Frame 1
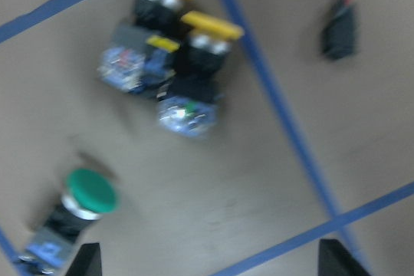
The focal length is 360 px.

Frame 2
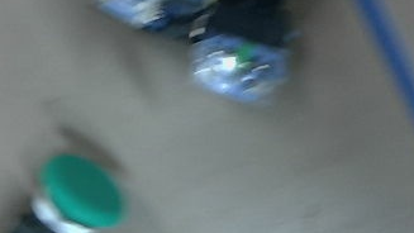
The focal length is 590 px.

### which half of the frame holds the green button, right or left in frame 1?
left

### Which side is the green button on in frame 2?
left

